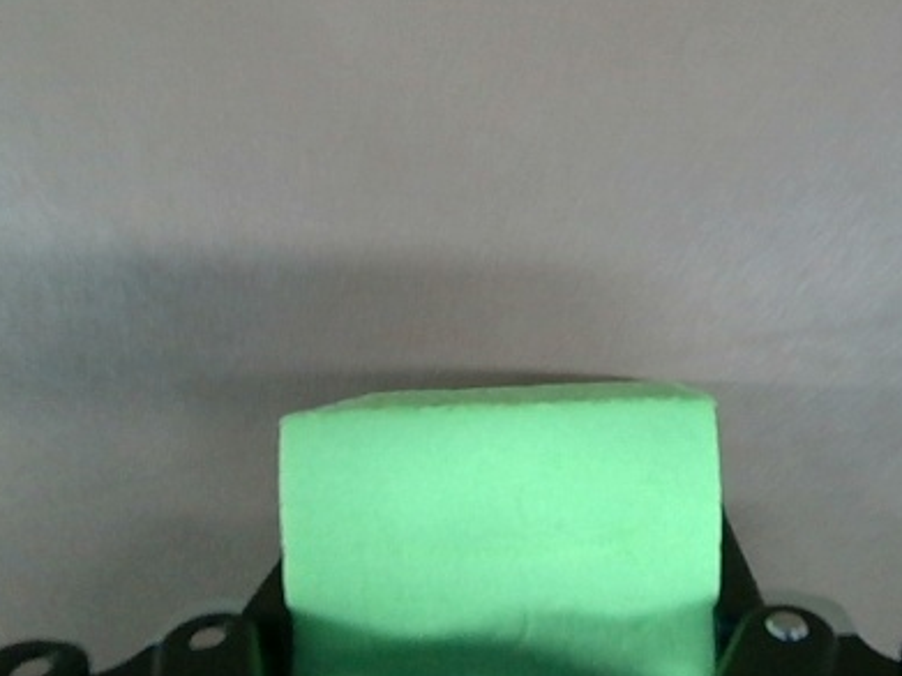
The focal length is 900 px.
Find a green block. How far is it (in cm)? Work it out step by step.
Pixel: (499, 552)
Edge pixels: (284, 572), (718, 572)
Size in pixels = 718 − 284 = 434 px
Actual size ≈ 5.9 cm
Depth = focal length × actual size / size in pixels = 900 × 5.9 / 434 = 12.2 cm
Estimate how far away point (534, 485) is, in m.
0.120
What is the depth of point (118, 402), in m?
0.191
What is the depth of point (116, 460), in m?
0.189
